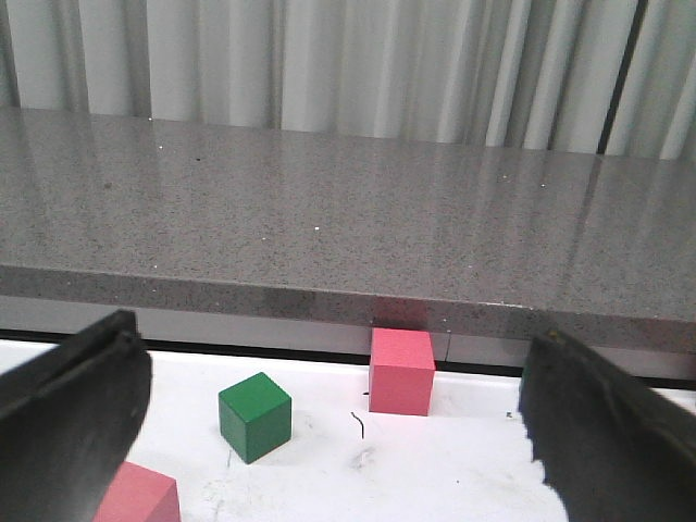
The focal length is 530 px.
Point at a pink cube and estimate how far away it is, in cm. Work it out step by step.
Location: (402, 363)
Opposite edges: (398, 413), (405, 331)
Size in the image = sqrt((405 - 398)^2 + (413 - 331)^2) = 82 px
Actual size ≈ 8.1 cm
Distance = focal length * actual size / size in the image = 530 * 8.1 / 82 = 52.4 cm
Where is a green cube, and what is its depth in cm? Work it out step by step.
Location: (255, 407)
Opposite edges: (223, 434), (287, 396)
Size in the image = sqrt((287 - 223)^2 + (434 - 396)^2) = 74 px
Actual size ≈ 7.0 cm
Distance = focal length * actual size / size in the image = 530 * 7.0 / 74 = 50.1 cm
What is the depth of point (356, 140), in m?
1.09
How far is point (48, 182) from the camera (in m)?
0.78
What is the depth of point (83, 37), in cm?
106.9
